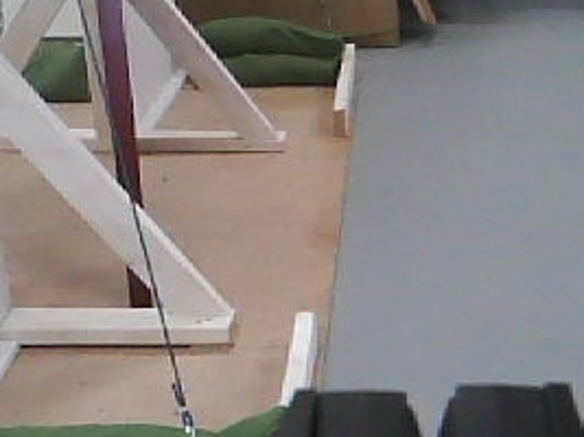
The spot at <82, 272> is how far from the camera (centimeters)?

218

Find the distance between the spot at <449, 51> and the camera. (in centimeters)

358

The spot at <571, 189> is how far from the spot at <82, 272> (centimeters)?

111

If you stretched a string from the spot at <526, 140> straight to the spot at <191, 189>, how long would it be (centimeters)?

88

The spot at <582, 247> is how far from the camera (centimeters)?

220

